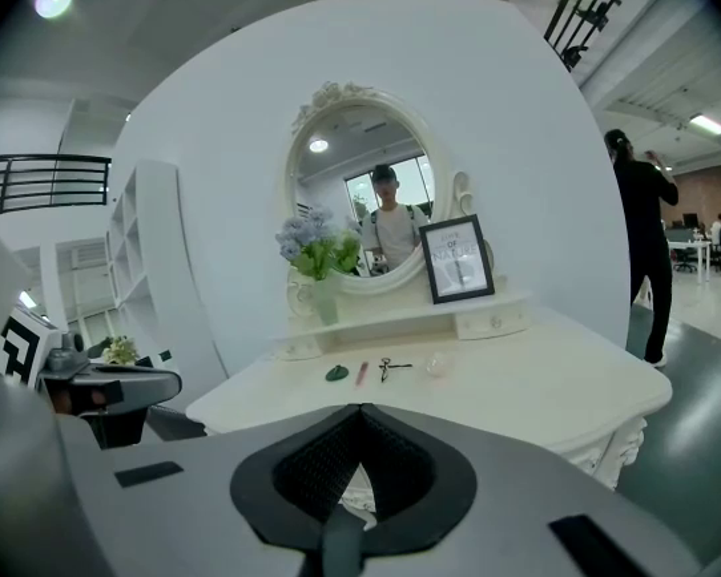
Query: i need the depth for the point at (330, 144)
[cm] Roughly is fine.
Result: 61 centimetres.
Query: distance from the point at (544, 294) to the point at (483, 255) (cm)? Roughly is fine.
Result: 25 centimetres.
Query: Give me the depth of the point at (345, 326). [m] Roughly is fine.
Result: 0.52 metres.
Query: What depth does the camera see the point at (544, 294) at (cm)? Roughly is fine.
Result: 46 centimetres.
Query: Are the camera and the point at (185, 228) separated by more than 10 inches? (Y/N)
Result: Y.
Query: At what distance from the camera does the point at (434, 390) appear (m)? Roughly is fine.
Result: 0.29 metres.
